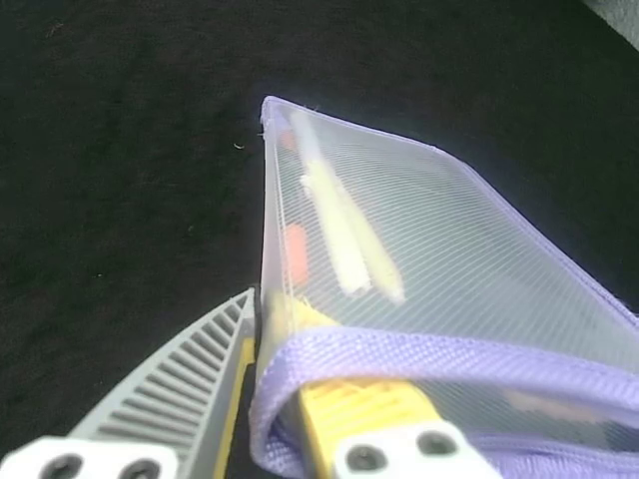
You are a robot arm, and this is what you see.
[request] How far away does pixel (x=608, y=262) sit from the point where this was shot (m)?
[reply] Approximately 0.291 m.
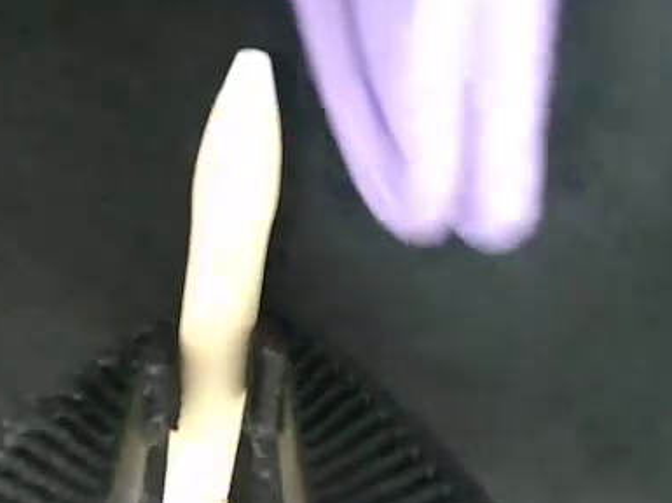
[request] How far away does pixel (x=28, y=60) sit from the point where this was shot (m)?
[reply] Approximately 0.102 m.
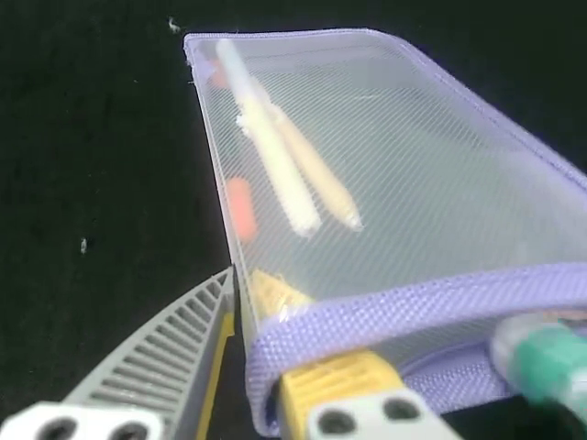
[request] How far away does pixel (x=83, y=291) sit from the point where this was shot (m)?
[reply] Approximately 0.239 m.
